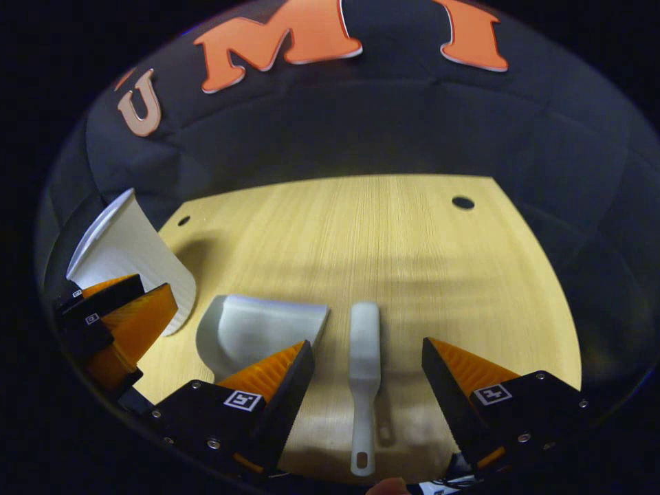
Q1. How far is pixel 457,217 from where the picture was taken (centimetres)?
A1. 37.8 cm

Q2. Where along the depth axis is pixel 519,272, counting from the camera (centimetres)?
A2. 25.9 cm

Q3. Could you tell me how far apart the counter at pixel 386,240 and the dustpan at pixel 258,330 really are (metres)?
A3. 0.248 m

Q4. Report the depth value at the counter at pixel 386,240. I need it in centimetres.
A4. 36.2 cm

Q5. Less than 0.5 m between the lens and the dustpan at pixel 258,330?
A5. yes

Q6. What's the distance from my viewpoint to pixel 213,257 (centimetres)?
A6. 41.0 cm

